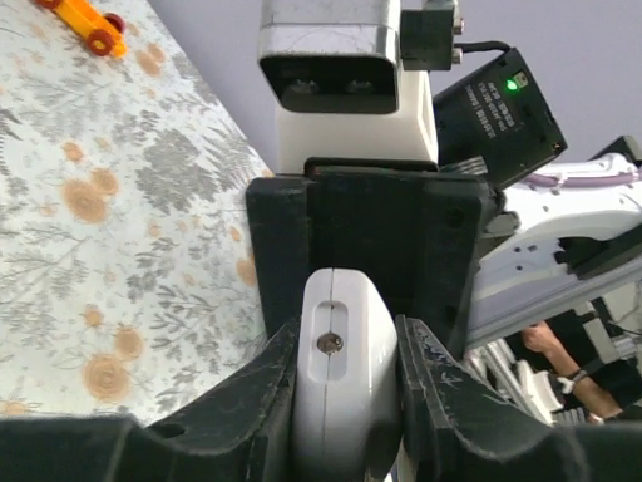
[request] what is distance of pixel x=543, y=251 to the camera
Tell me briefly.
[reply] About 51.0 cm from the camera.
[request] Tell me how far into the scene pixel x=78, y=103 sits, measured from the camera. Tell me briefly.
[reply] Close to 58.3 cm.
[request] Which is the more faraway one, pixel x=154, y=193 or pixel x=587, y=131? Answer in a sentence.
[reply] I think pixel x=587, y=131.
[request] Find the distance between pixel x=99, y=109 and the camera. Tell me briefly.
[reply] Estimated at 60.6 cm.
